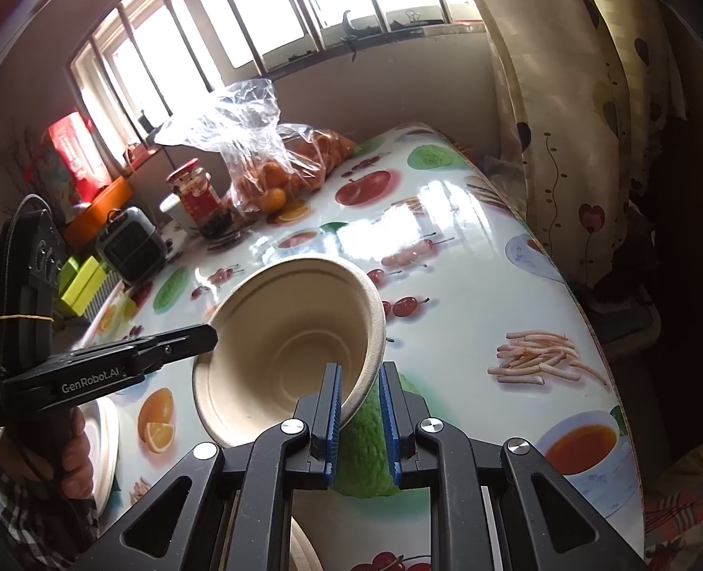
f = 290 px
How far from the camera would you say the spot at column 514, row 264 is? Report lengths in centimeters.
19.4 cm
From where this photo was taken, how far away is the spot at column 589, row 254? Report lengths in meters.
0.302 m
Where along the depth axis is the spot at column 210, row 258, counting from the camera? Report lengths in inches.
15.6 in
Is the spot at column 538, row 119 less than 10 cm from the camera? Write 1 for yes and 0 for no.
0
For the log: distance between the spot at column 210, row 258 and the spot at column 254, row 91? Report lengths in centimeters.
29.9 cm
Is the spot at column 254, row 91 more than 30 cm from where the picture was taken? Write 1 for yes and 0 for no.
1
